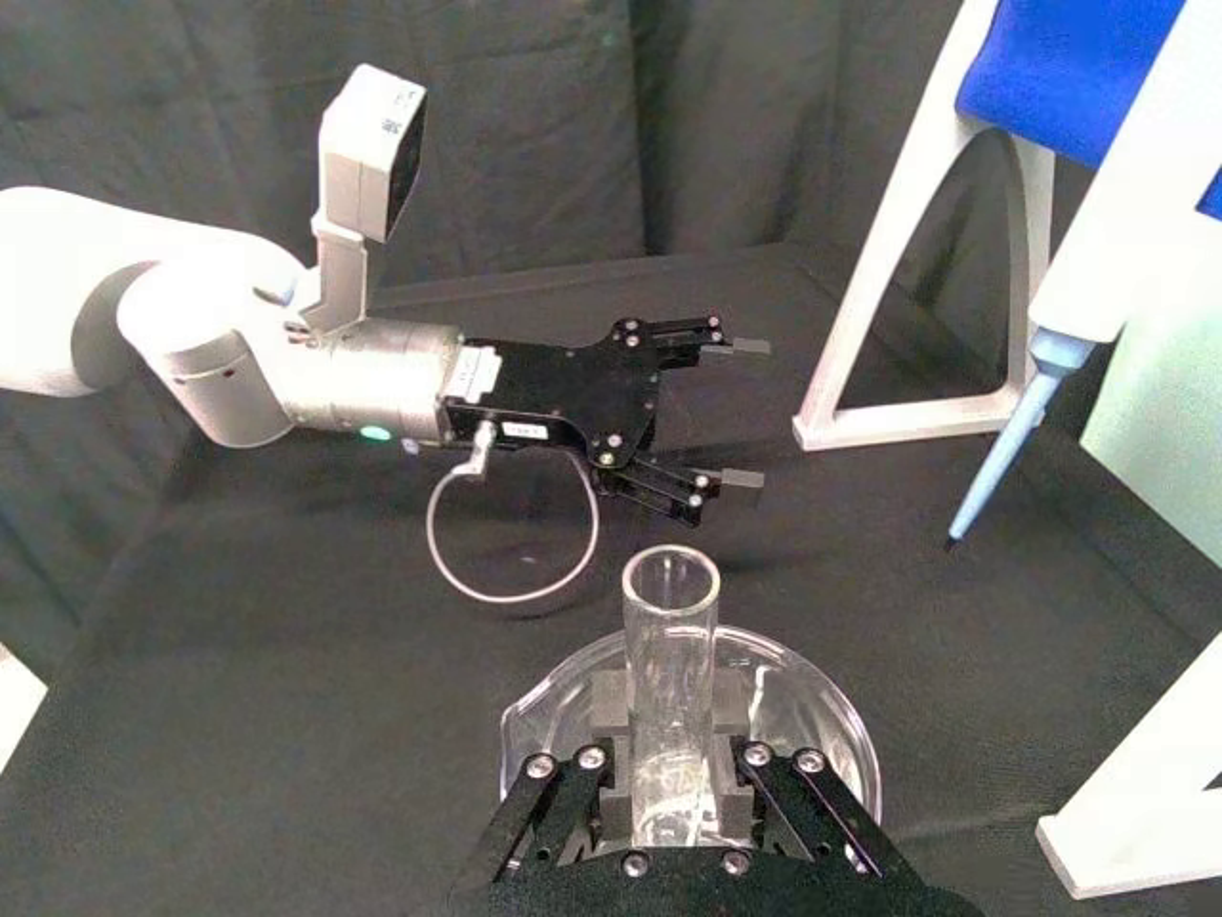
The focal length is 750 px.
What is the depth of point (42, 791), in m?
0.33
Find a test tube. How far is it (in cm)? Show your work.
Location: (673, 583)
Edge pixels: (629, 695), (711, 695)
Apparent span = 711 - 629 = 82 px
Real span ≈ 1.5 cm
Distance = focal length · real span / apparent span = 750 · 1.5 / 82 = 13.7 cm
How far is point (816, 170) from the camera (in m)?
0.74
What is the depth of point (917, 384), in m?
0.55
